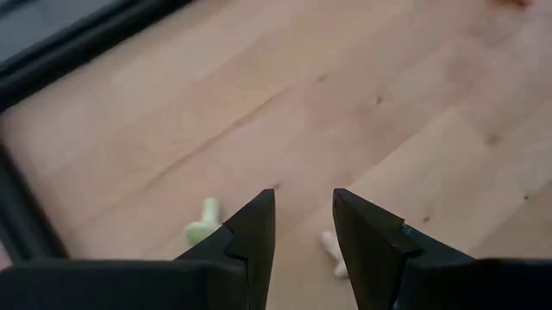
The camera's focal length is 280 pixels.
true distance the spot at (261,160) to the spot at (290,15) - 13 centimetres
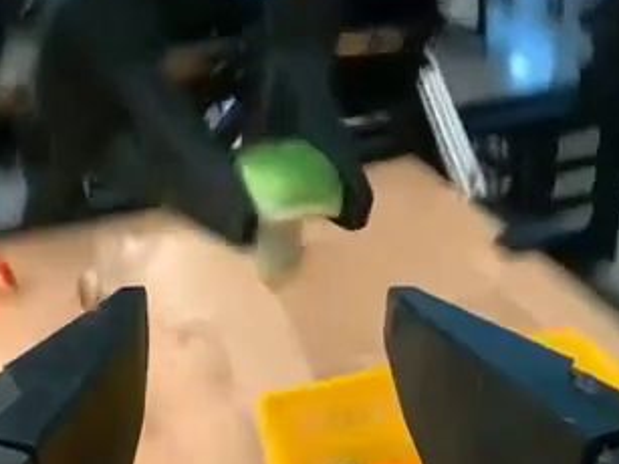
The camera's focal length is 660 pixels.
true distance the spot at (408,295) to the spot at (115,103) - 10 centimetres
